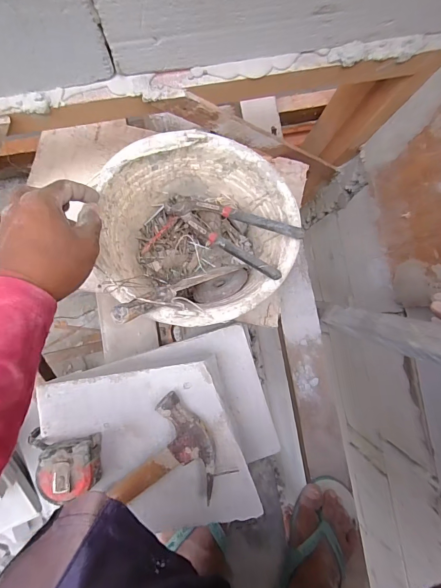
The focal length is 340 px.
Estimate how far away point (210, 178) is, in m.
0.380
